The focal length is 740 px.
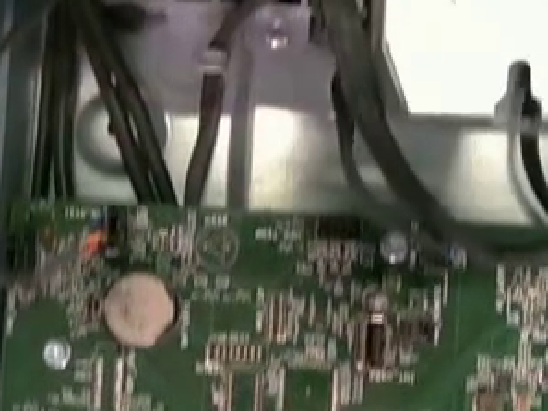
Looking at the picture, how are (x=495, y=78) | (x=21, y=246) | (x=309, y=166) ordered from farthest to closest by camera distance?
(x=309, y=166), (x=21, y=246), (x=495, y=78)

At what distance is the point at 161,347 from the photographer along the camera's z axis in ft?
0.674

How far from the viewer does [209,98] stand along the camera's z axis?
0.228 meters

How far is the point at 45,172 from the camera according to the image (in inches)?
8.83

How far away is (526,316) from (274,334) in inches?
2.83

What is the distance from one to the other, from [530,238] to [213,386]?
0.098 m

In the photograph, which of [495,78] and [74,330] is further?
[74,330]

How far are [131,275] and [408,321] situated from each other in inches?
3.09

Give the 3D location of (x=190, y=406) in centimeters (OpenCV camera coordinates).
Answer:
(-2.4, 5.7, 20.3)

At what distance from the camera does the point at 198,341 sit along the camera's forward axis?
206 millimetres

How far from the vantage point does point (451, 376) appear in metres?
0.204

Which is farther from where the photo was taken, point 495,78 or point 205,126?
point 205,126

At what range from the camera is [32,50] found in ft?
0.741

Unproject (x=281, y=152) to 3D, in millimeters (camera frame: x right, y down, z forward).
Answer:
(2, -16, 226)

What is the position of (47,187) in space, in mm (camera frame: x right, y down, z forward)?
(-69, -5, 224)

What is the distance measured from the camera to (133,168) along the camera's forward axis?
0.727 ft

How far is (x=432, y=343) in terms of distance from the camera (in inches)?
8.08

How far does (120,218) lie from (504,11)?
0.116m

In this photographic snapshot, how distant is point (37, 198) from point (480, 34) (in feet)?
0.466

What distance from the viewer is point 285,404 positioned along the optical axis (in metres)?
0.203

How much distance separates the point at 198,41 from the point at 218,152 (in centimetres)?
3.6

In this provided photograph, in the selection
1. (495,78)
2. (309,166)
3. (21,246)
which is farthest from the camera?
(309,166)

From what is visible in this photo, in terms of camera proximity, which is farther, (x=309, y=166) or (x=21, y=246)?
(x=309, y=166)
